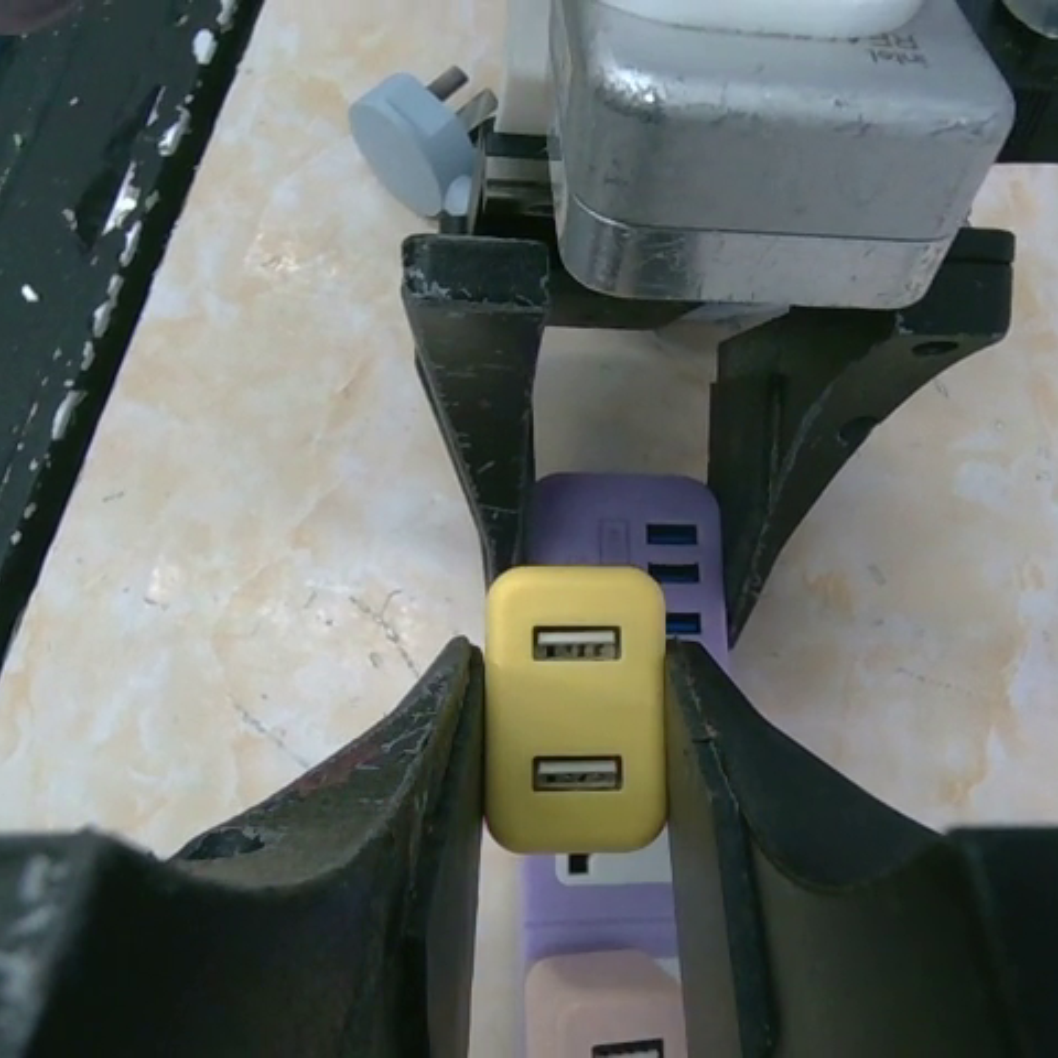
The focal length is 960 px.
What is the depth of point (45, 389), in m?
0.264
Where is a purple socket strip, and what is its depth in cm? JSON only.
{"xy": [609, 519], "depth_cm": 23.0}
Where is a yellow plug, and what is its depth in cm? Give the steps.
Position in the image: (569, 616)
Opposite edges: (575, 567), (575, 851)
Size in pixels = 851 − 567 = 284 px
Physical size ≈ 3.9 cm
Depth = focal length × physical size ÷ size in pixels = 960 × 3.9 ÷ 284 = 13.2 cm
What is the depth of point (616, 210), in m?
0.090
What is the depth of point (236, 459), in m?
0.263
